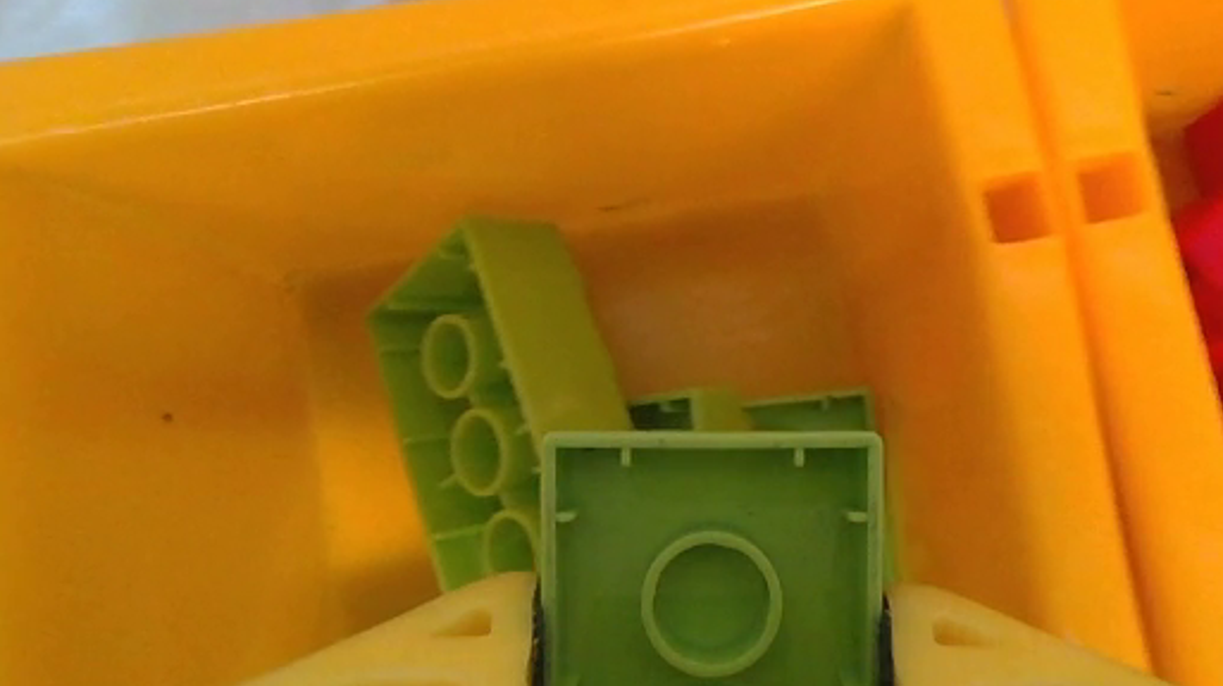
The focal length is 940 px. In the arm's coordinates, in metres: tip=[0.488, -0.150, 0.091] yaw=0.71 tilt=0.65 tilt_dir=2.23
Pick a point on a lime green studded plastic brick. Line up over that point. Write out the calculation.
Lime green studded plastic brick: at (714, 634)
Spot straight below the gripper: (714, 635)
Gap right in the picture ≈ -0.001 m
Gap up in the picture ≈ 0.002 m
Picture right, in the arm's axes = (cos(yaw), sin(yaw)) = (cos(0.71), sin(0.71)) = (0.758, 0.652)
Picture up, in the arm's axes = (-sin(yaw), cos(yaw)) = (-0.652, 0.758)
Move = gap right × picture right + gap up × picture up = -0.001 × (0.758, 0.652) + 0.002 × (-0.652, 0.758) = (-0.002, 0.001) m
Target = tip + move = (0.488, -0.150) + (-0.002, 0.001) = (0.486, -0.149) m
Length of the move = √((-0.002)² + 0.001²) = 0.002 m
Already lined up (within 0.02 m)? 0.002 < 0.02, so yes
